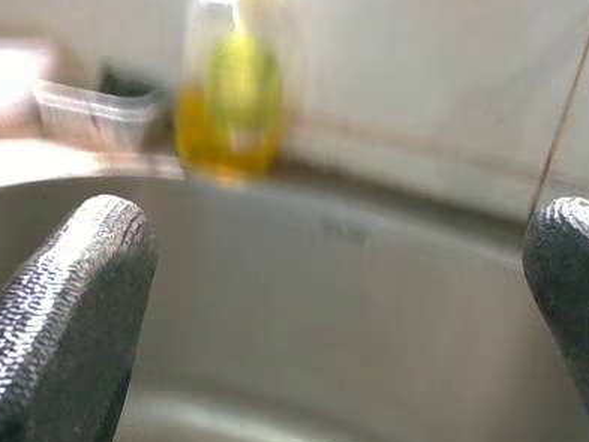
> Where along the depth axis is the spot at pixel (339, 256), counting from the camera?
0.410 metres.
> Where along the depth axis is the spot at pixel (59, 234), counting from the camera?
0.080 metres.
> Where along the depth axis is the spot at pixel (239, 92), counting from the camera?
0.376 metres.
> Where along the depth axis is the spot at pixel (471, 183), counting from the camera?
0.428 metres.
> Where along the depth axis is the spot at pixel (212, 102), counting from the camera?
0.383 metres.
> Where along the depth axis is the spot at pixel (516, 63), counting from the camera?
0.391 metres.
